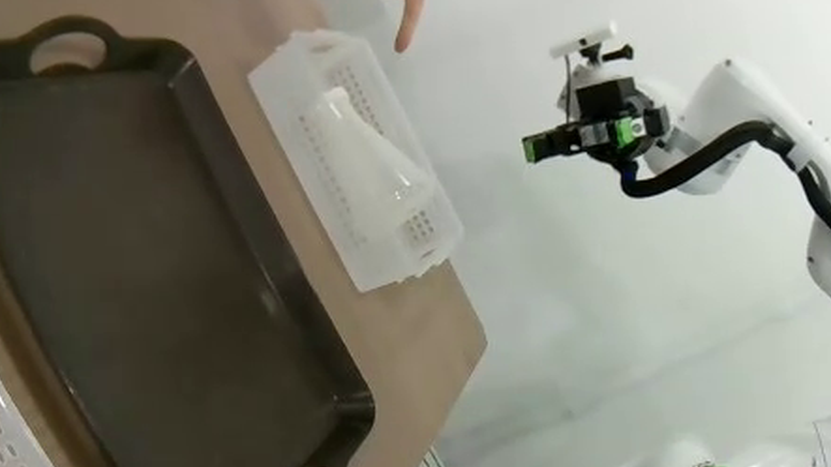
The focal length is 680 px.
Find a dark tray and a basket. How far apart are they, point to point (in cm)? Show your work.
Dark tray: pixel (175, 316), depth ≈ 45.1 cm
Basket: pixel (308, 77), depth ≈ 64.3 cm
Gap in the image plane ≈ 23.2 cm
Depth gap = 64.3 − 45.1 = 19.2 cm
Straight-line distance = √(gap in the image plane² + depth gap²) = √(23.2² + 19.2²) = 30.1 cm
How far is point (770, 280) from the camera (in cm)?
152.1
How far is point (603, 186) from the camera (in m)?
1.510
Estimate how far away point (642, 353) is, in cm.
165.7
